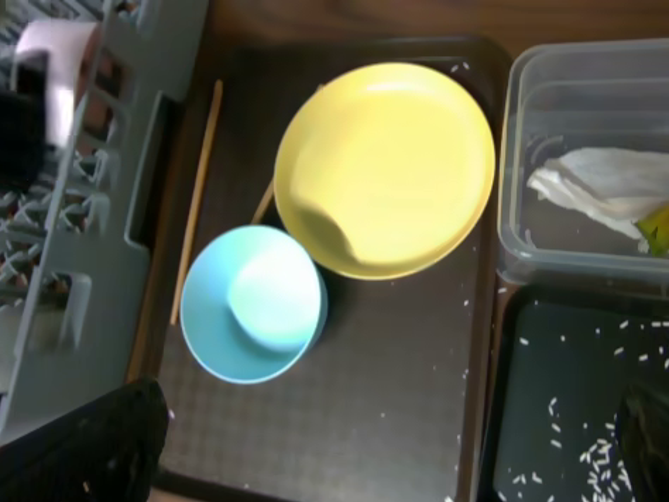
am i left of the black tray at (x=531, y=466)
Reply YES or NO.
YES
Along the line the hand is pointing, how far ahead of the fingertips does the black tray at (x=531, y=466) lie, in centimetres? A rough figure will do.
16 centimetres
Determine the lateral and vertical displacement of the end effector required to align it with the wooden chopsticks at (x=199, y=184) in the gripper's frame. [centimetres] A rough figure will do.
18 centimetres to the left, 5 centimetres down
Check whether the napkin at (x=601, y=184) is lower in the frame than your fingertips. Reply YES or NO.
NO
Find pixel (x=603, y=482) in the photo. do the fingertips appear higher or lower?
higher
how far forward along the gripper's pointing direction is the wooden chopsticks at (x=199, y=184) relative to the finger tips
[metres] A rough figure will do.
0.35 metres
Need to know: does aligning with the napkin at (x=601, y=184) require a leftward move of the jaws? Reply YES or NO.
NO
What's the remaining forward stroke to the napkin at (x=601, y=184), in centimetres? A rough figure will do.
24 centimetres
